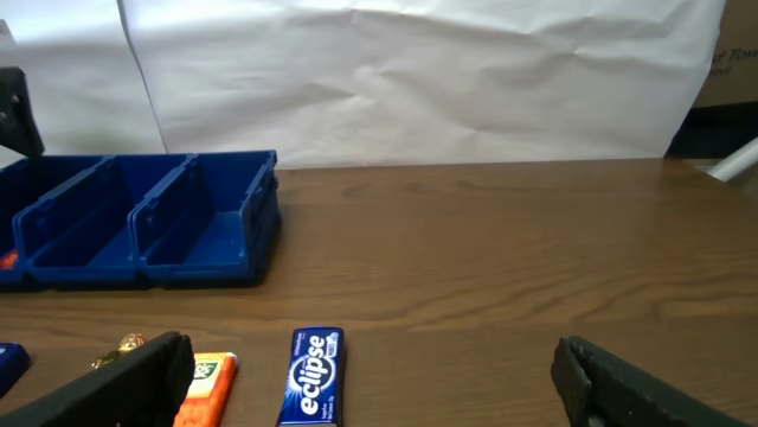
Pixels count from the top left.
Q1. Swinging the camera to the left, is the orange box seen at (201, 410) lost from view later or earlier than the middle of the current shot? Answer in JSON.
A1. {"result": "later"}

Q2. With a left-right mirroring error, which side of the gripper would the blue pack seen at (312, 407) show up on in the camera image, left or right? Answer in JSON.
A2. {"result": "right"}

